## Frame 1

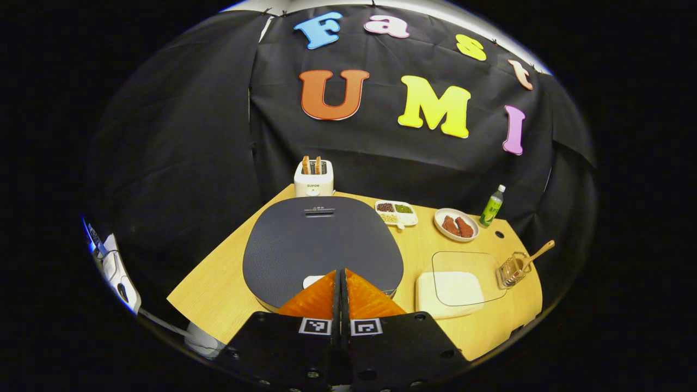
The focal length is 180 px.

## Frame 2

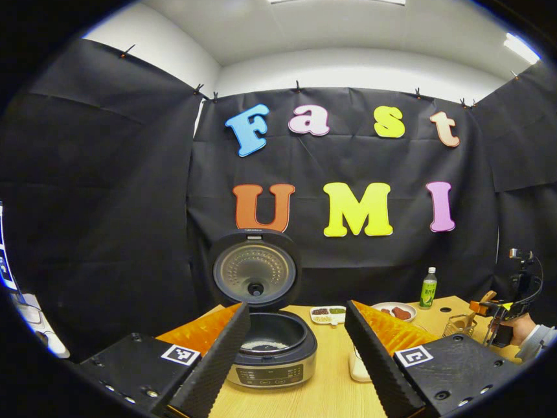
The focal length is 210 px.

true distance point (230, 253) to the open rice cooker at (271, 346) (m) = 0.290
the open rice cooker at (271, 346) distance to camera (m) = 0.409
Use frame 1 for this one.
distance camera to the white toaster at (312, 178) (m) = 0.490
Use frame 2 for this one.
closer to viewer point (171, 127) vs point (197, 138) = point (171, 127)
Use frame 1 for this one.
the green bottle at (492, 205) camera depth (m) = 0.504
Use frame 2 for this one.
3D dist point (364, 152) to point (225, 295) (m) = 0.944
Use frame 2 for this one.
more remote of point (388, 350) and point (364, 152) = point (364, 152)
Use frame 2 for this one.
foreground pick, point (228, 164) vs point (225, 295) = point (225, 295)
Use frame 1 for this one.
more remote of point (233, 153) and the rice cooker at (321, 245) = point (233, 153)
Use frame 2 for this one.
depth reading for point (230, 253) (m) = 0.433
